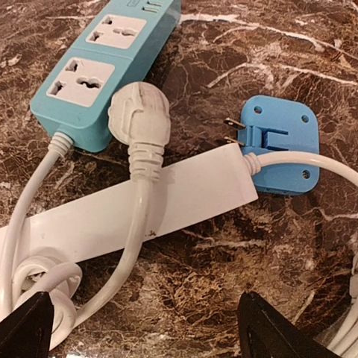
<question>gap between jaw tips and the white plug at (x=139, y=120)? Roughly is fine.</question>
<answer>81 mm</answer>
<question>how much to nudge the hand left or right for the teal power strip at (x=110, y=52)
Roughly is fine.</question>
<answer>left by 22 mm</answer>
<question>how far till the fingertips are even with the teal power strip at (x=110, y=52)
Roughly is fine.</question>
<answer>108 mm</answer>
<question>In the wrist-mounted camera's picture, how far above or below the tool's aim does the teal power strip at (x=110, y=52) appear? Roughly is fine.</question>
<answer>up by 96 mm</answer>
